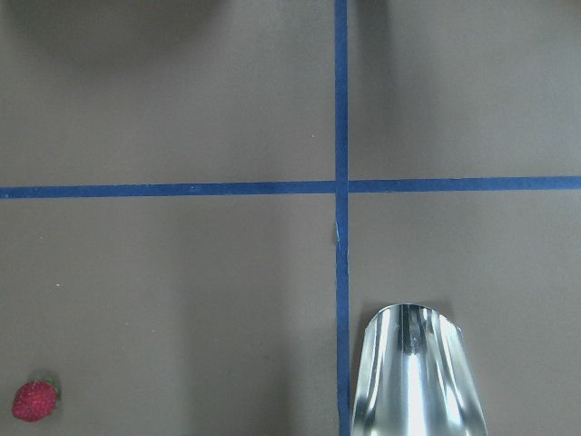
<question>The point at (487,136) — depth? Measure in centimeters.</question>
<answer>Close to 32.4 centimetres.</answer>
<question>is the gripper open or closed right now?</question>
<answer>can't tell, since there's no clear pair of fingers or jaws in view.</answer>
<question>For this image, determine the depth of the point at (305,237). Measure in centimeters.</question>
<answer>33.7 centimetres.</answer>
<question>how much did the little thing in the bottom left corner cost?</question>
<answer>i can't tell its price from a photo.</answer>
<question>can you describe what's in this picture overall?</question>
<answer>it's a plain grey surface with blue lines crossing it, one going up and down and one going side to side. there's a small red strawberry-looking thing near the bottom left, and a shiny silver tapered piece at the bottom right. some soft shadows fall across the surface.</answer>
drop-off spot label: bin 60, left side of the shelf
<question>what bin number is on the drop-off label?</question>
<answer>it's bin 60.</answer>
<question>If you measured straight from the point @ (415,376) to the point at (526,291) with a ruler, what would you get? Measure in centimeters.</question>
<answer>10.9 centimetres or so.</answer>
